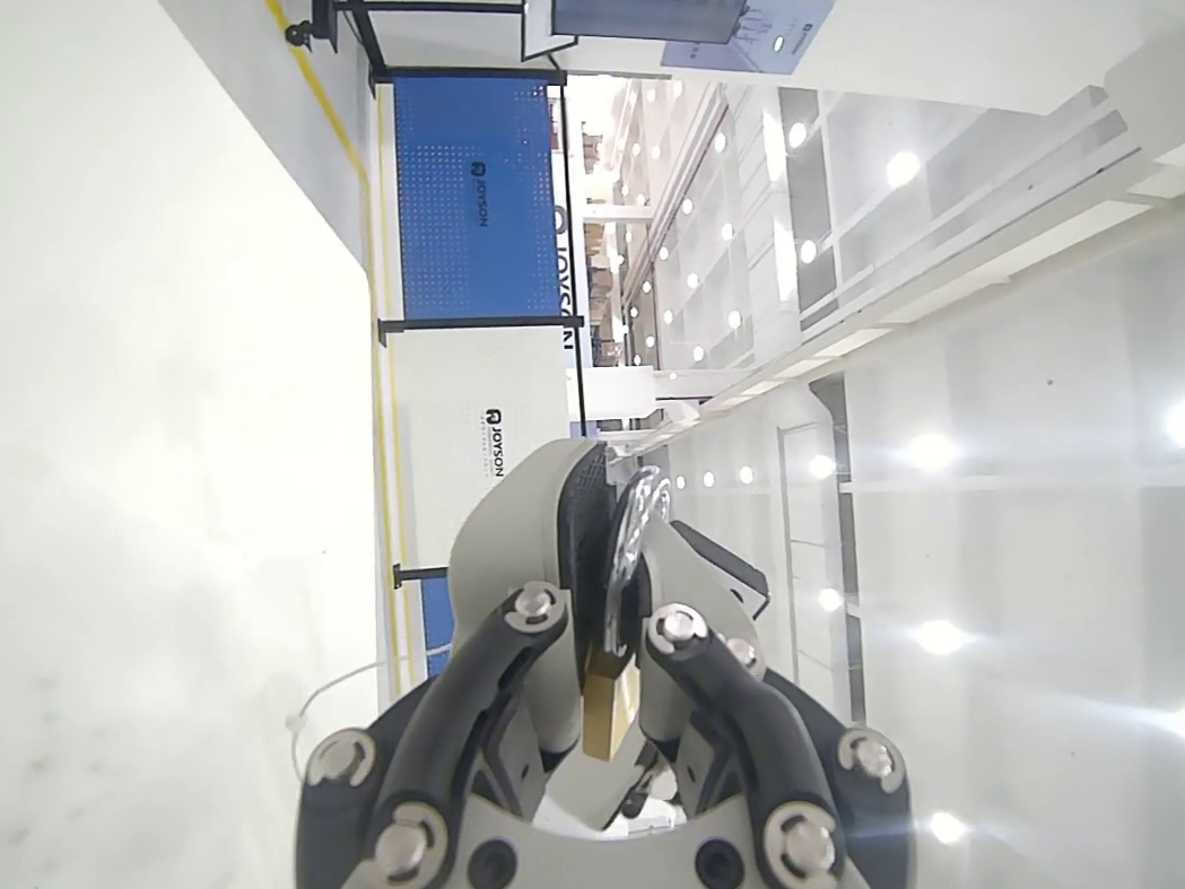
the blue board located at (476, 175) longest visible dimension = 128 centimeters
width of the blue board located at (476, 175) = 83 centimeters
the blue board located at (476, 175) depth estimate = 287 centimeters
